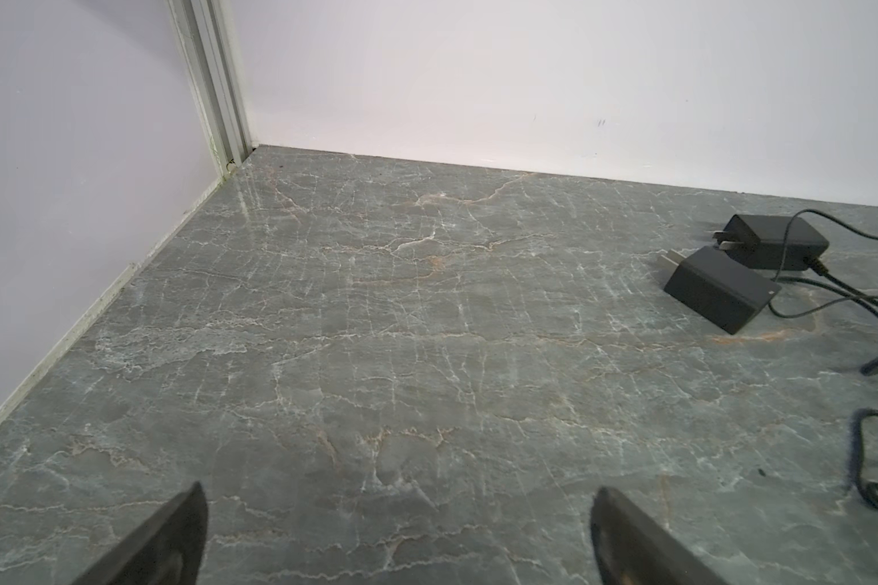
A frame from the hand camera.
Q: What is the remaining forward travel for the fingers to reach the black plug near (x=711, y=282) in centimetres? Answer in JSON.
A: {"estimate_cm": 16.6}
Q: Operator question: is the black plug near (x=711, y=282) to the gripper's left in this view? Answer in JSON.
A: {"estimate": false}
